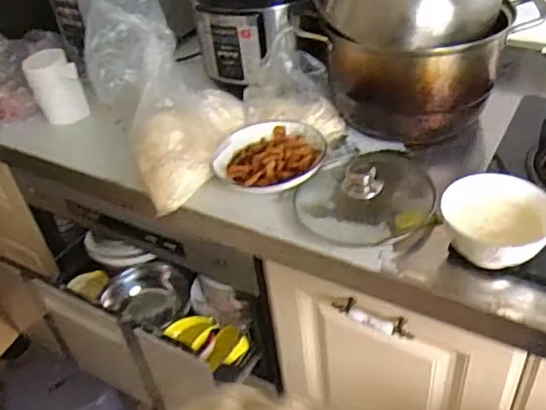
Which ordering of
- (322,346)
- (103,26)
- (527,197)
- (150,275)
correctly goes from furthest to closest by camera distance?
(150,275) → (322,346) → (103,26) → (527,197)

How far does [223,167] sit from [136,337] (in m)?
0.306

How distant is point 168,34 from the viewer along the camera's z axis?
0.875 meters

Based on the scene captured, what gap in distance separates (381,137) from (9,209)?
33.13 inches

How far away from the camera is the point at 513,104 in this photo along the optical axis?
95.6 cm

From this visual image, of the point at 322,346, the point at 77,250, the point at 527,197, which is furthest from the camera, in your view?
the point at 77,250

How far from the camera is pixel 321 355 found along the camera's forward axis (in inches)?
37.19

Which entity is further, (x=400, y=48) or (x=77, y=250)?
(x=77, y=250)

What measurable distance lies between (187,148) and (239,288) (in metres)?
0.380

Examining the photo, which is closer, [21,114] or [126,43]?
[126,43]

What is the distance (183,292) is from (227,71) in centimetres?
45.7

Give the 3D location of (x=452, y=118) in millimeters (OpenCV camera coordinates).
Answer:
(267, -128, 842)

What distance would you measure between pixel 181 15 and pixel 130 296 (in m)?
0.607

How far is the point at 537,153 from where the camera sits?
844 millimetres

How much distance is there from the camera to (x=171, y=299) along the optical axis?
1.146m

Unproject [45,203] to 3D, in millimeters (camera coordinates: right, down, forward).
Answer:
(-458, -4, 1136)

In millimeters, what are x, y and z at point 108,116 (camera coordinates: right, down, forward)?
(-302, -163, 1040)

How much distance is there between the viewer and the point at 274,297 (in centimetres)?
91.1

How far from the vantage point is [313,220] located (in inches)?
30.68

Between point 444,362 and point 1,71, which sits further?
point 1,71

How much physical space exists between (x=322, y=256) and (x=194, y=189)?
225 mm

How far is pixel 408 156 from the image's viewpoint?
2.943 ft

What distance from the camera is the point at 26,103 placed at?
100.8 centimetres
